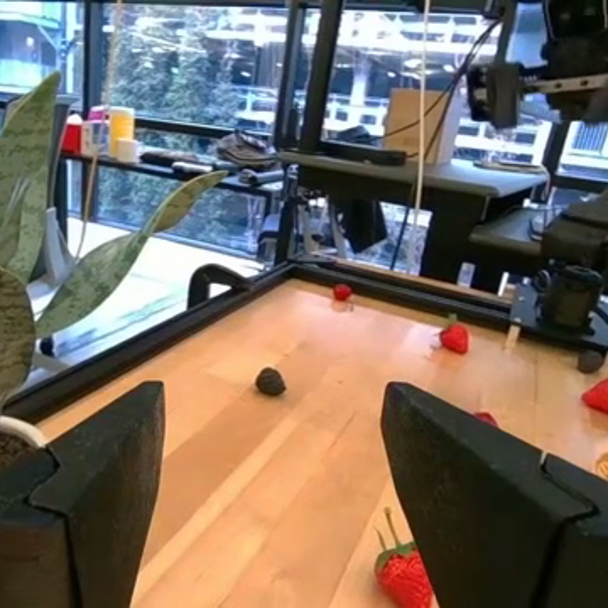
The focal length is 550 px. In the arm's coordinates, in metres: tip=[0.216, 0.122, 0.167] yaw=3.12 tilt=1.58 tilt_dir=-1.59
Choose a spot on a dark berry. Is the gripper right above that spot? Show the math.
Dark berry: pixel (269, 382)
Going straight down, the gripper lands: below the picture
Error right in the picture ≈ 0.049 m
Error up in the picture ≈ 0.347 m
Picture right, in the arm's axes = (cos(yaw), sin(yaw)) = (cos(3.12), sin(3.12)) = (-1.000, 0.022)
Picture up, in the arm's axes = (-sin(yaw), cos(yaw)) = (-0.022, -1.000)
Move = error right * picture right + error up * picture up = 0.049 * (-1.000, 0.022) + 0.347 * (-0.022, -1.000) = (-0.057, -0.346) m
Target = tip + move = (0.216, 0.122) + (-0.057, -0.346) = (0.159, -0.224) m
Distance to move = sqrt((-0.057)^2 + (-0.346)^2) = 0.351 m
Lined up (within 0.02 m)? 0.351 >= 0.02, so no
